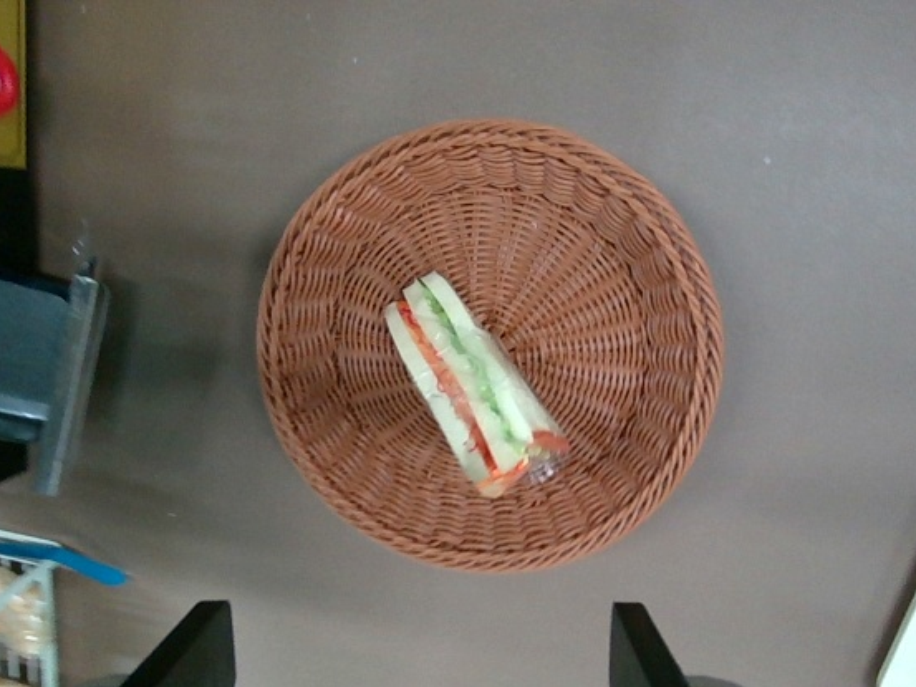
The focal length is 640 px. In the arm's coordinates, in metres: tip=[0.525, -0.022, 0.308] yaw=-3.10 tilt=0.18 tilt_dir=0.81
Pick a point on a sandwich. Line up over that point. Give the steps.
Sandwich: at (471, 404)
Spot straight below the gripper: (498, 394)
Error right in the image: about -0.015 m
Error up in the image: about -0.005 m
Image right, in the arm's axes = (cos(yaw), sin(yaw)) = (cos(-3.10), sin(-3.10)) = (-0.999, -0.042)
Image up, in the arm's axes = (-sin(yaw), cos(yaw)) = (0.042, -0.999)
Move = error right * image right + error up * image up = -0.015 * (-0.999, -0.042) + (-0.005) * (0.042, -0.999) = (0.015, 0.006) m
New position = tip + move = (0.525, -0.022) + (0.015, 0.006) = (0.540, -0.016) m
Length of the move = sqrt(0.015^2 + 0.006^2) = 0.016 m
Lined up to begin with (within 0.02 m)? 0.016 < 0.02, so yes
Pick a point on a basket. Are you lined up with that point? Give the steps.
Basket: at (636, 297)
Spot straight below the gripper: (498, 394)
Error right in the image: about 0.084 m
Error up in the image: about 0.044 m
Image right, in the arm's axes = (cos(yaw), sin(yaw)) = (cos(-3.10), sin(-3.10)) = (-0.999, -0.042)
Image up, in the arm's axes = (-sin(yaw), cos(yaw)) = (0.042, -0.999)
Move = error right * image right + error up * image up = 0.084 * (-0.999, -0.042) + 0.044 * (0.042, -0.999) = (-0.082, -0.047) m
New position = tip + move = (0.525, -0.022) + (-0.082, -0.047) = (0.443, -0.069) m
Length of the move = sqrt((-0.082)^2 + (-0.047)^2) = 0.095 m
Lined up (within 0.02 m)? 0.095 >= 0.02, so no
